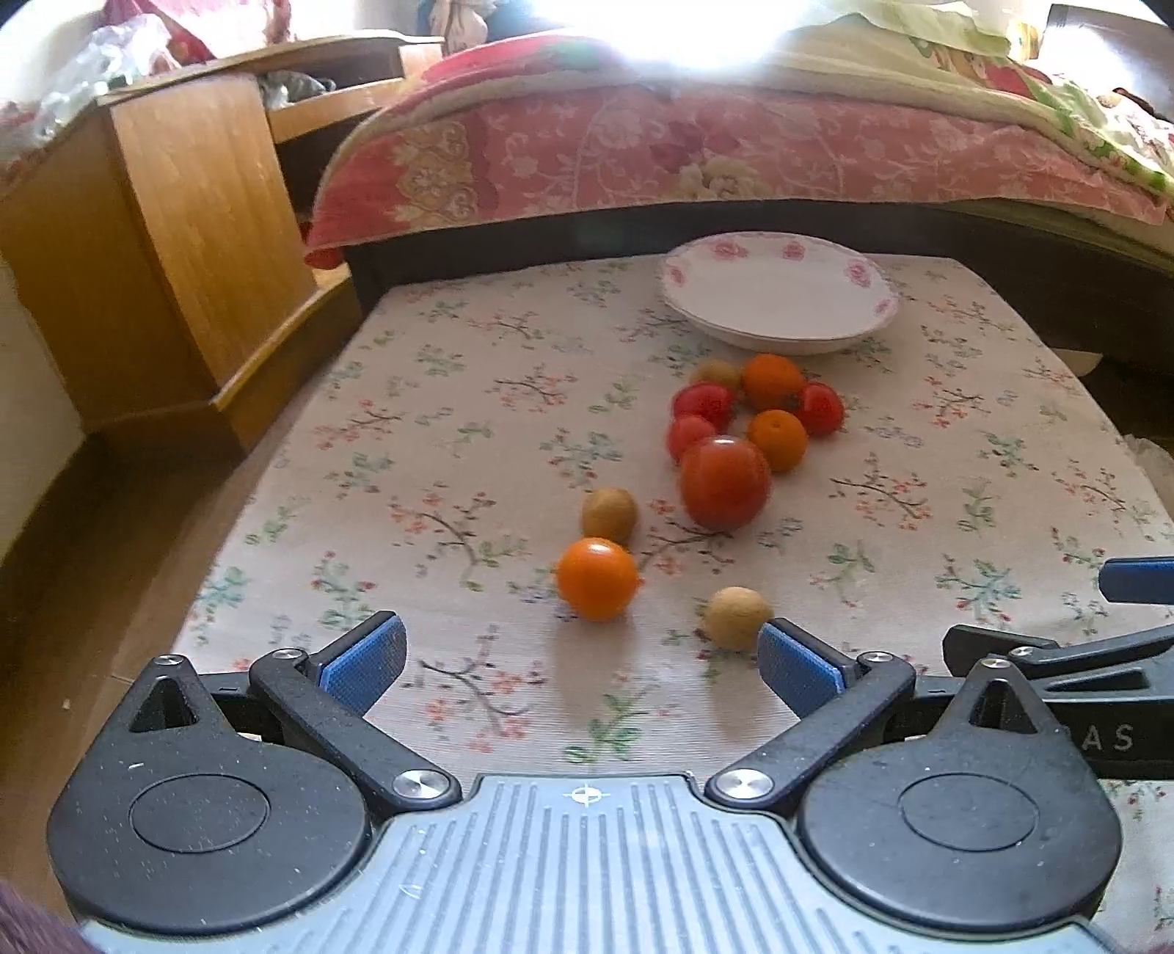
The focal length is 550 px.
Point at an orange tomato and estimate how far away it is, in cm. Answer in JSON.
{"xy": [596, 574], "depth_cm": 21.1}
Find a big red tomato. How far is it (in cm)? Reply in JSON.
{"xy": [723, 472], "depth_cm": 23.0}
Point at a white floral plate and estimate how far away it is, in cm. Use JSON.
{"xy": [780, 293], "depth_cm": 38.7}
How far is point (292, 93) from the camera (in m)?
0.73
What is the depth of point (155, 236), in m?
0.51
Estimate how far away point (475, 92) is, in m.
0.39
